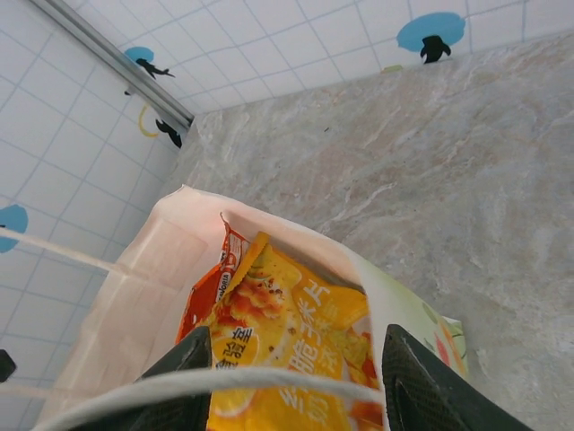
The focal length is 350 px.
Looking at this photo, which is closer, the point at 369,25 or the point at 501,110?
the point at 501,110

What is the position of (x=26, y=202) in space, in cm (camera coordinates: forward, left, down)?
(59.7, 45.4, -2.3)

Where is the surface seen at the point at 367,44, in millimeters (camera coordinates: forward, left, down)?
(526, -116, -258)

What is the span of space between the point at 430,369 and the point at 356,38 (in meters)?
0.544

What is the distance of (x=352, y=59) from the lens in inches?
22.02

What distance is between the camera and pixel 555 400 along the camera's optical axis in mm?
274

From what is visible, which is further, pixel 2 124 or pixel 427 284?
pixel 2 124

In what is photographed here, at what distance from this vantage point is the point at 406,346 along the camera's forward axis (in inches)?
3.19

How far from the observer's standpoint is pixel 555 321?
0.294 meters

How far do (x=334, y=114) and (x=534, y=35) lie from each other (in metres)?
0.273

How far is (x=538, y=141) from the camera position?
1.203 feet

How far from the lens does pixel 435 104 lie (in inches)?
18.02

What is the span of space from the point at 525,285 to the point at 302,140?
366 millimetres

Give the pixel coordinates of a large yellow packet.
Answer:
(287,332)

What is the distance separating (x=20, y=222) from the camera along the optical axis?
0.589 metres

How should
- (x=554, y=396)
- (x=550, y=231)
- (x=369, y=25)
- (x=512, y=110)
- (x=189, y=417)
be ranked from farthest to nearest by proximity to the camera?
(x=369, y=25)
(x=512, y=110)
(x=550, y=231)
(x=554, y=396)
(x=189, y=417)

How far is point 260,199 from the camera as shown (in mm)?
558

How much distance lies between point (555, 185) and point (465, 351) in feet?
0.606
